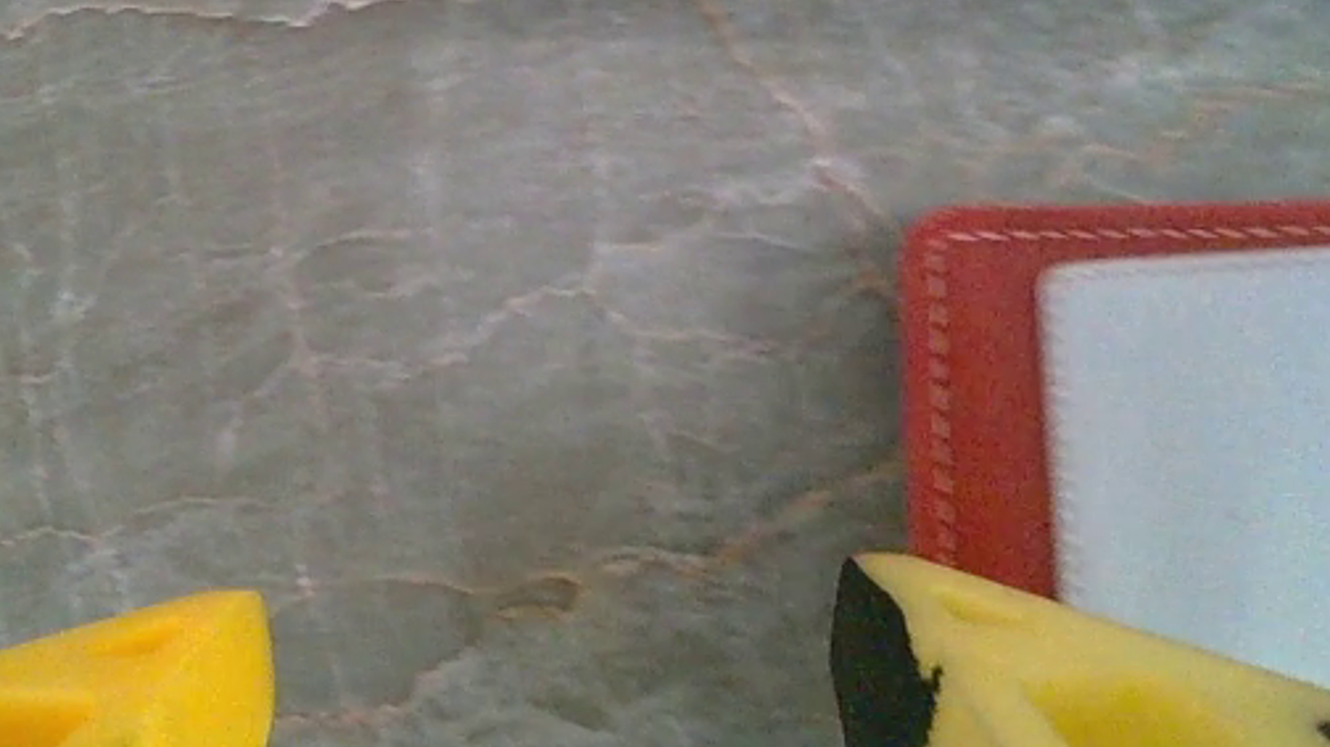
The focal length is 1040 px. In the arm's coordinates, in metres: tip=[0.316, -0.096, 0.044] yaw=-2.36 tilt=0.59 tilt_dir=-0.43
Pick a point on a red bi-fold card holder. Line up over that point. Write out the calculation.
Red bi-fold card holder: at (975, 259)
Spot straight below the gripper: (618, 539)
Gap right in the picture ≈ 0.041 m
Gap up in the picture ≈ 0.033 m
Picture right, in the arm's axes = (cos(yaw), sin(yaw)) = (cos(-2.36), sin(-2.36)) = (-0.710, -0.704)
Picture up, in the arm's axes = (-sin(yaw), cos(yaw)) = (0.704, -0.710)
Move = gap right × picture right + gap up × picture up = 0.041 × (-0.710, -0.704) + 0.033 × (0.704, -0.710) = (-0.006, -0.052) m
Target = tip + move = (0.316, -0.096) + (-0.006, -0.052) = (0.310, -0.148) m
Length of the move = √((-0.006)² + (-0.052)²) = 0.052 m
Lined up to begin with (within 0.02 m)? 0.052 ≥ 0.02, so no
